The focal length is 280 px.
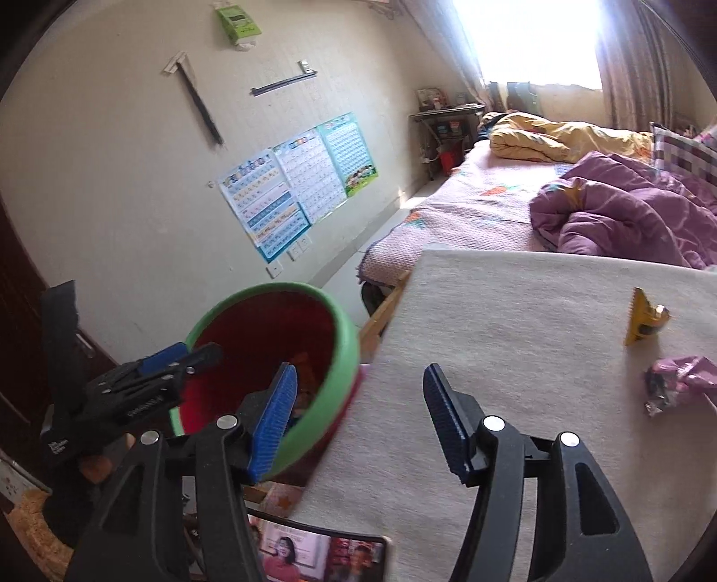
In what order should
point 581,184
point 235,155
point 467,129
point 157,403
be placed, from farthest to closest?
point 467,129 → point 235,155 → point 581,184 → point 157,403

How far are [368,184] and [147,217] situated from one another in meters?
1.566

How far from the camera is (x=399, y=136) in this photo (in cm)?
214.0

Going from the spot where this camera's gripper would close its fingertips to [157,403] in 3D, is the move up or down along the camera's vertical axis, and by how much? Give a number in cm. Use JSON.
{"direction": "down", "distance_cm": 2.2}

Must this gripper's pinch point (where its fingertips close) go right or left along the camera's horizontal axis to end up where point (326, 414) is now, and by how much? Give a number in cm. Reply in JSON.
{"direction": "left", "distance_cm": 2.6}

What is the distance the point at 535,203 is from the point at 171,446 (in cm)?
104.8

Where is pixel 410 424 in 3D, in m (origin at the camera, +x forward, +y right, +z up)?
(0.211, 0.043, -0.103)

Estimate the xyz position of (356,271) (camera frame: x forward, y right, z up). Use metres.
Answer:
(1.847, -0.017, 0.200)

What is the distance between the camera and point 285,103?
1.307 meters

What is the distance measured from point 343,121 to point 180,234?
1342mm

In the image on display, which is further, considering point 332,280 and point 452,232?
point 332,280

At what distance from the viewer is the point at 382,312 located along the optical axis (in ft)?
2.488

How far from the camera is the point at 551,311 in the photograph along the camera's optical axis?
0.231 metres

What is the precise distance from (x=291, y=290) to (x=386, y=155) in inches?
84.96

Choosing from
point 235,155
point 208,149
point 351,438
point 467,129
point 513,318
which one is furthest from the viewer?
point 467,129

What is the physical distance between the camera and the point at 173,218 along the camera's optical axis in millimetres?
1060

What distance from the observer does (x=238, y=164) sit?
4.055ft

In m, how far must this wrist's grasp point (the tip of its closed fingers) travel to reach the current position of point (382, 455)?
0.114

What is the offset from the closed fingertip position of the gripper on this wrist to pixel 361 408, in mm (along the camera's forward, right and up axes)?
(110, 1, -61)

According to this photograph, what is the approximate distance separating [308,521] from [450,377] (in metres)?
0.177

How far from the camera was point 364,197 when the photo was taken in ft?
6.577

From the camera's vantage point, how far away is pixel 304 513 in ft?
0.581

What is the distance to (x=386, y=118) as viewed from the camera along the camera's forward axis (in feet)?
6.458

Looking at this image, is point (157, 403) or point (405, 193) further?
point (405, 193)

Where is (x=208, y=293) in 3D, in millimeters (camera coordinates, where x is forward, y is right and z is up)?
(1288, -785, 43)

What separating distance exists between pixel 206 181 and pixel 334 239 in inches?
38.17
